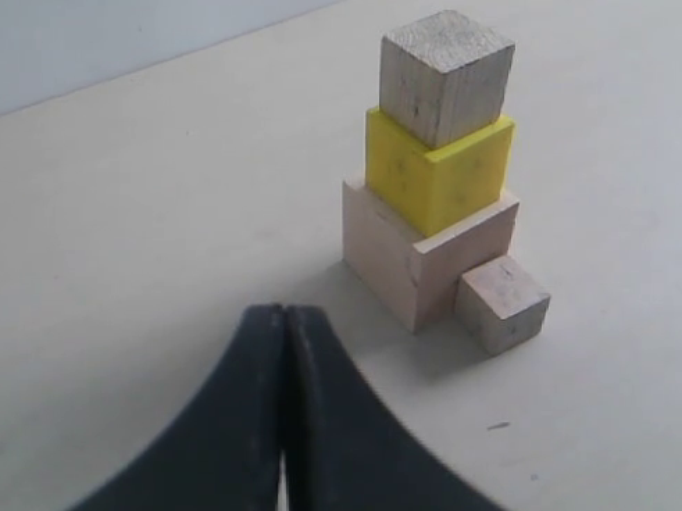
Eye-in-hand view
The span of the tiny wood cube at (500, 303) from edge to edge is 4.7 cm.
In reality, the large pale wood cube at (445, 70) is 6.2 cm wide.
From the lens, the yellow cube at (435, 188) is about 35.0 cm away.
